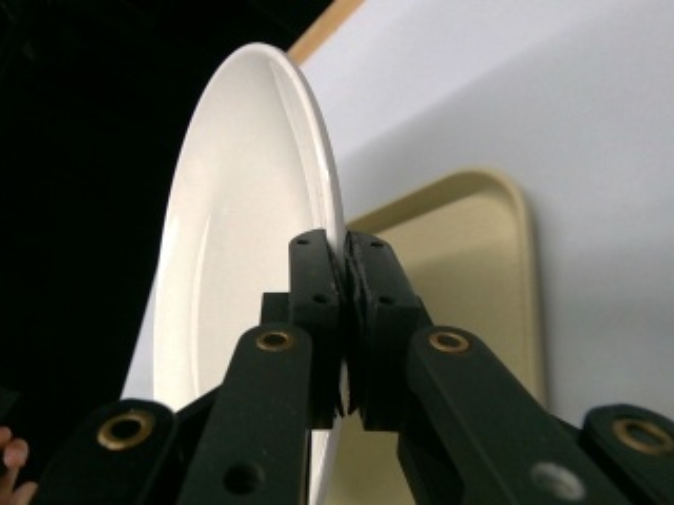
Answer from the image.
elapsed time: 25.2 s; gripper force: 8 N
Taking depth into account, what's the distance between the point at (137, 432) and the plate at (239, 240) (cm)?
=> 16.5 cm.
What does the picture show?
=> A black robotic gripper holds a white plate on its edge above a pale surface with a beige tray on it.
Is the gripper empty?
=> No, it's holding something.
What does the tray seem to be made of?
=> The tray seems to be made of plastic.
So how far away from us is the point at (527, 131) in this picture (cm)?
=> 20.8 cm.
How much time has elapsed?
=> The elapsed time is 25.2 s.
